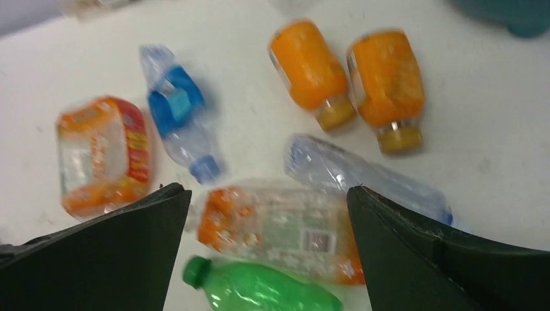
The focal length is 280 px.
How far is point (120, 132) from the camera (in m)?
0.35
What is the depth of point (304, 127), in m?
0.33
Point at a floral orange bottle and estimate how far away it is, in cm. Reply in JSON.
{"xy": [312, 72], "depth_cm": 28.5}
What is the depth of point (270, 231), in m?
0.27
